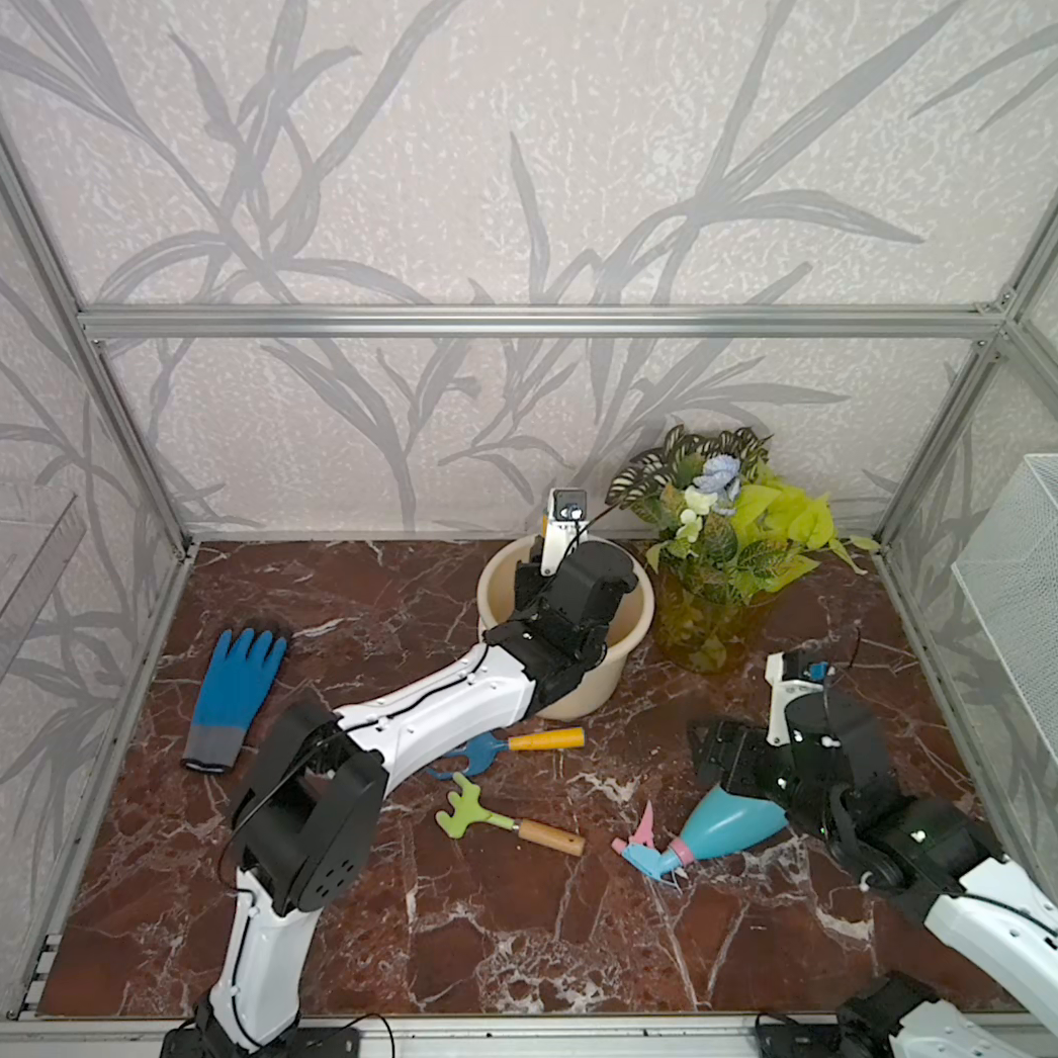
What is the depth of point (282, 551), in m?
1.23
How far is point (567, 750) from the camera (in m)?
0.98
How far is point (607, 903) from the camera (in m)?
0.86
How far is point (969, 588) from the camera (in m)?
0.88
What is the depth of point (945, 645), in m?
1.14
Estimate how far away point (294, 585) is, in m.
1.18
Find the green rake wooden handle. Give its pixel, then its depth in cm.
(467, 808), 92.9 cm
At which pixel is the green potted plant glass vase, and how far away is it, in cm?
(730, 534), 93.8 cm
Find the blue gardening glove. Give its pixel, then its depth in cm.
(237, 679), 104.5 cm
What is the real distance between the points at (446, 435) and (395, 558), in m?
0.22
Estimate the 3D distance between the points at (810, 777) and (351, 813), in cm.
36.4
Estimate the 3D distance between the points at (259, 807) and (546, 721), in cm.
53.1
